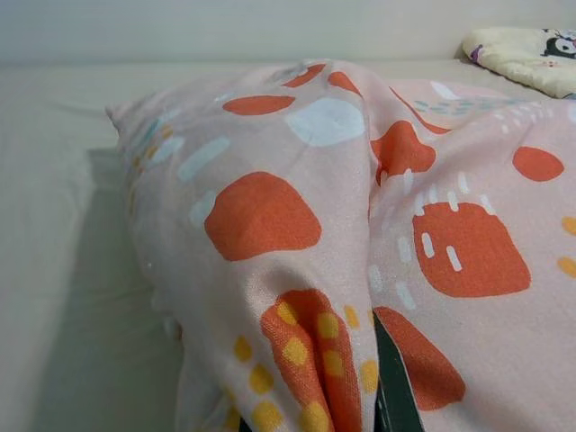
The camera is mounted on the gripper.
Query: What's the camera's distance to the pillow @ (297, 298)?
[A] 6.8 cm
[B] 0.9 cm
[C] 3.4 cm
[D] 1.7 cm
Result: [A] 6.8 cm
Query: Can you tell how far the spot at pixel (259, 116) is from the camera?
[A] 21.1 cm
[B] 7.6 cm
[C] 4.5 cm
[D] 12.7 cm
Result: [D] 12.7 cm
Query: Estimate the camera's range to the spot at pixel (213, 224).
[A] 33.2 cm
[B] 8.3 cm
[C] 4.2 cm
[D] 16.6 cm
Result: [B] 8.3 cm
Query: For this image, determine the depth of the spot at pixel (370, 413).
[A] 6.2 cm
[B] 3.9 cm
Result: [A] 6.2 cm
